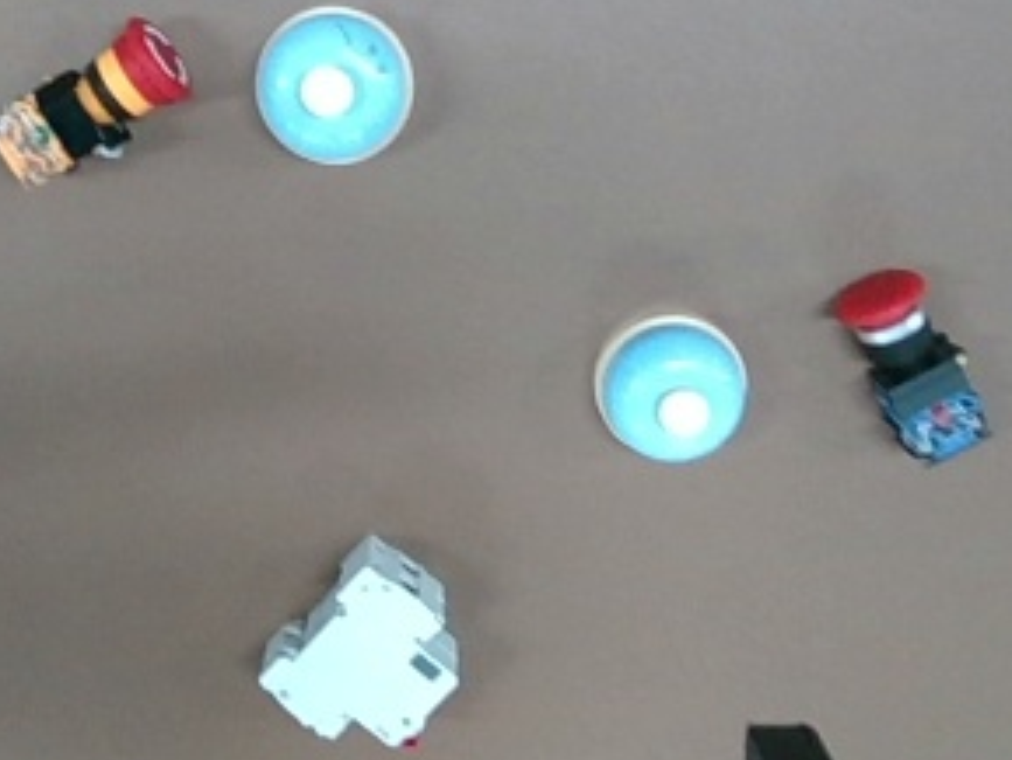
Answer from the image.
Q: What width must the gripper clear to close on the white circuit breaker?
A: 0.085 metres.
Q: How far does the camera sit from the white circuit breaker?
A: 0.579 metres.
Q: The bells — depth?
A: 0.525 metres.
